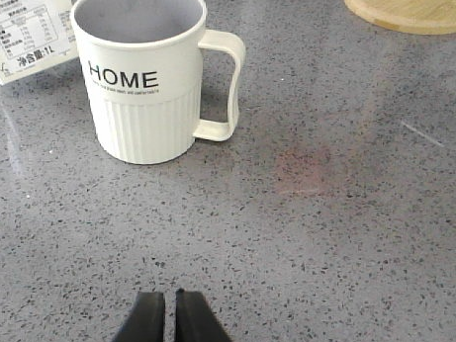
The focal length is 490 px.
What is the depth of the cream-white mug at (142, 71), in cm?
30.8
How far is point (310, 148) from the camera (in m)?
0.355
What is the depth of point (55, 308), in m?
0.273
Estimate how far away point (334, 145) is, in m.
0.357
